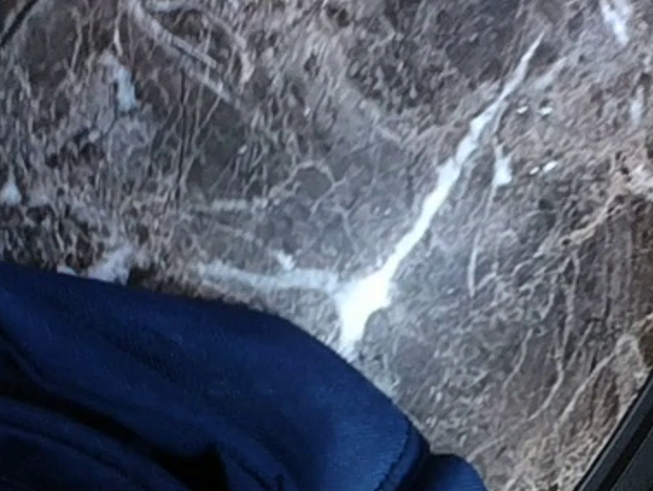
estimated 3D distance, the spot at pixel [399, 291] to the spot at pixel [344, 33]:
2.8 in
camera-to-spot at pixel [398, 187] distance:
6.3 in
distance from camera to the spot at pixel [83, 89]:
5.2 in
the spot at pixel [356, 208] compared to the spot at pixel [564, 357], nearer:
the spot at pixel [356, 208]
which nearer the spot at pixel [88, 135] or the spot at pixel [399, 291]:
the spot at pixel [88, 135]
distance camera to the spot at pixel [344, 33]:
6.0 in
